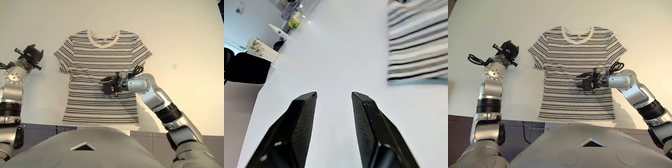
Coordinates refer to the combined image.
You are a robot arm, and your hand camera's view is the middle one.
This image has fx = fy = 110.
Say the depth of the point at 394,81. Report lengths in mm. 123 millimetres from the camera.
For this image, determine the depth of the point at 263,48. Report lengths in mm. Looks like 581 millimetres.
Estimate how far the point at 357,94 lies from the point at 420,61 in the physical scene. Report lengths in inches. Roughly 3.2 inches.
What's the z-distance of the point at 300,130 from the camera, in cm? About 6.1 centimetres.
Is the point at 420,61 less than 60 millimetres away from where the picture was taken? No
